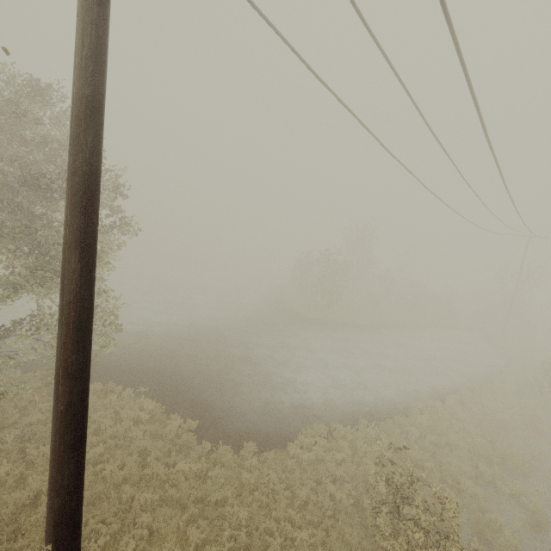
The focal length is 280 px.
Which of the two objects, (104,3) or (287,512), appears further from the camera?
(287,512)

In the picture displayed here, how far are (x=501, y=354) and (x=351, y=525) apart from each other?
90.5ft

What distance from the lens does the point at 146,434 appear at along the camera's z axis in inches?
383

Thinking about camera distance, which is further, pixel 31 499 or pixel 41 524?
pixel 31 499

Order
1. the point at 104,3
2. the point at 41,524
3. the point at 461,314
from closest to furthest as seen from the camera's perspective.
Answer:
the point at 104,3, the point at 41,524, the point at 461,314

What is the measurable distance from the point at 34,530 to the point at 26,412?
4169 millimetres

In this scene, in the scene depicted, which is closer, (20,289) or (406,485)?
(406,485)

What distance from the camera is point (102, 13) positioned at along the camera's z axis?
2352mm

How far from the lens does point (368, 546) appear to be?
736 centimetres

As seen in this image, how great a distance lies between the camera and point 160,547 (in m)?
6.82

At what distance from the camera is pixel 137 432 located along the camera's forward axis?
973 cm

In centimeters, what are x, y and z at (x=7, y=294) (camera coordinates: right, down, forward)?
(-749, 52, 769)

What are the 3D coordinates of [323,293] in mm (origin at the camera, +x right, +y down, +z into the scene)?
(4894, 1808, 28219)

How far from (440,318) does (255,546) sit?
3451cm

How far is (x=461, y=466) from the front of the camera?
10.5 metres

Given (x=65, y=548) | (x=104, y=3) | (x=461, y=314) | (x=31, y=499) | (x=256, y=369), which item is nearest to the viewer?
(x=104, y=3)

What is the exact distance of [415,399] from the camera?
16.0m

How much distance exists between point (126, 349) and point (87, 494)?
8988 mm

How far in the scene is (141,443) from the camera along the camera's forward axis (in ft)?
30.0

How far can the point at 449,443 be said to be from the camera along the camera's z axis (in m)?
12.3

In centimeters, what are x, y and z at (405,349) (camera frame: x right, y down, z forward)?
(1131, 643, 2405)
